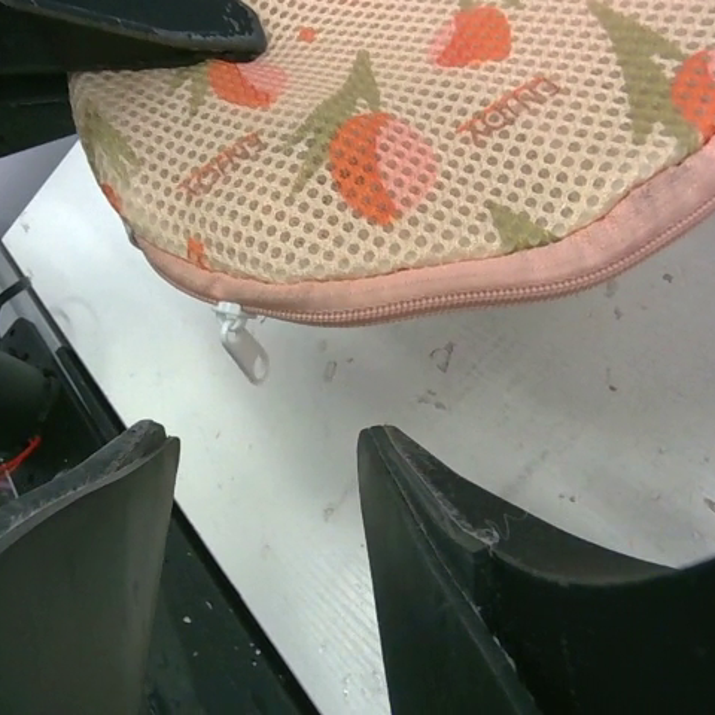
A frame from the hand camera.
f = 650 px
Tell me whether the bag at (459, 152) is left or right of the end effector.
Options: right | left
right
If the end effector travels 58 mm straight along where it's pointed, does it stop short of the bag?
Options: No | Yes
No
